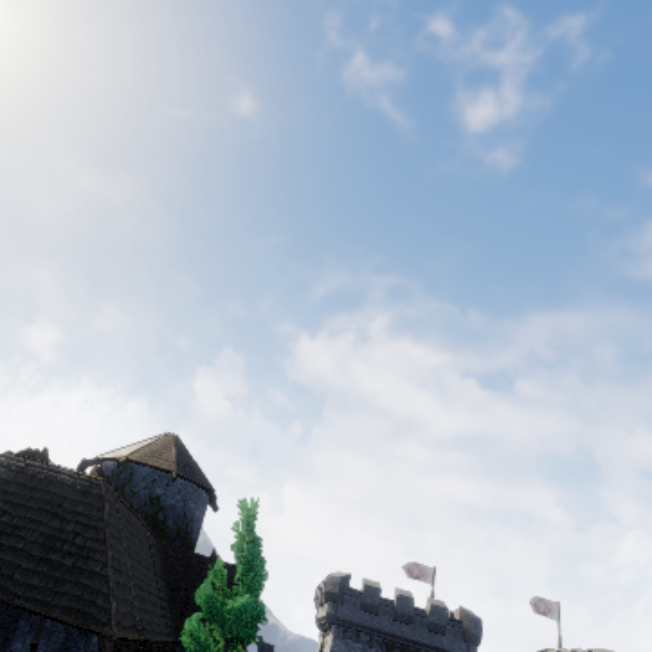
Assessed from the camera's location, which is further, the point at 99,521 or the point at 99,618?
the point at 99,521

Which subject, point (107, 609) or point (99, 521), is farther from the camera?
point (99, 521)

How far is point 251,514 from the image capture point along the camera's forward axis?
17129mm

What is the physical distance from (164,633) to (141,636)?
17.5 feet

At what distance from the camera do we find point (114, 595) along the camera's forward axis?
1370cm

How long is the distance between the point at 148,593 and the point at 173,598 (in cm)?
611

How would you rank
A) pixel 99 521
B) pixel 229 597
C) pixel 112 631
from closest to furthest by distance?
pixel 112 631 < pixel 99 521 < pixel 229 597

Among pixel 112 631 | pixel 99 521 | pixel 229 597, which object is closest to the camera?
pixel 112 631

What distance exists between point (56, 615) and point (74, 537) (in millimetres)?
1969

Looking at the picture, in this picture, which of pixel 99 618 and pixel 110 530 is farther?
pixel 110 530

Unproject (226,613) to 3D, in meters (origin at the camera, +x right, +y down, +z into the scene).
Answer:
(-2.80, 7.24, 15.75)

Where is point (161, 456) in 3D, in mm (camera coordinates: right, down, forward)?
(-8017, 5904, 27162)

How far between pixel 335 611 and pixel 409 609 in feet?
18.3

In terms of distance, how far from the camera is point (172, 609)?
23.9m

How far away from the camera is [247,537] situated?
55.5 ft

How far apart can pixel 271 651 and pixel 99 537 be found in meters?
44.2

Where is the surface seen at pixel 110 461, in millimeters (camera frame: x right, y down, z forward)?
(-10447, 6231, 27105)

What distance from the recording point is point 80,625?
12455mm

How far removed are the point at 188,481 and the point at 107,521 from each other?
12.5 m

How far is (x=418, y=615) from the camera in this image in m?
48.6

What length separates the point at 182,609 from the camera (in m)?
24.2

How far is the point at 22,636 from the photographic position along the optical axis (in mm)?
12501

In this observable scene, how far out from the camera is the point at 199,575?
25.6 m
